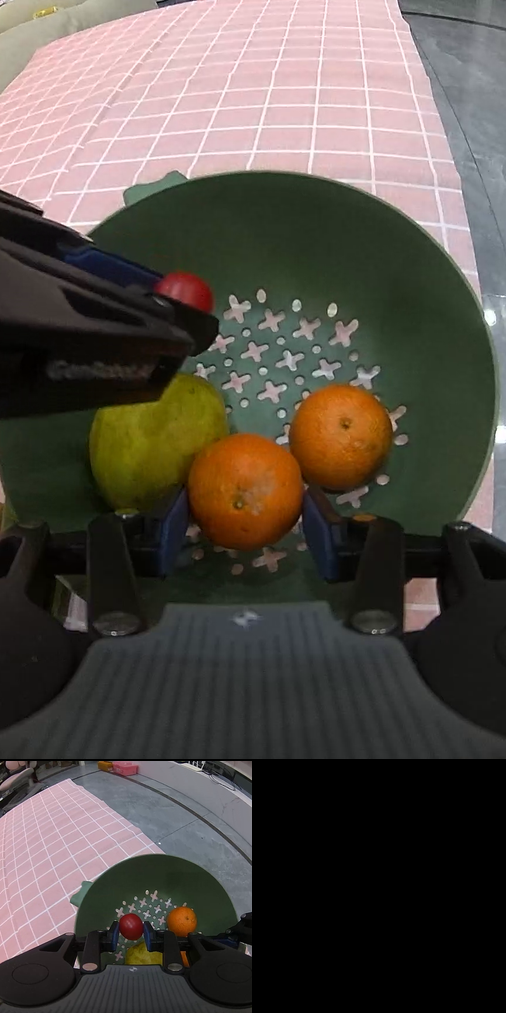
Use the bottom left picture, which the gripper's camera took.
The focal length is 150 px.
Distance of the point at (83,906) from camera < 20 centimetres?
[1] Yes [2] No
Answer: [1] Yes
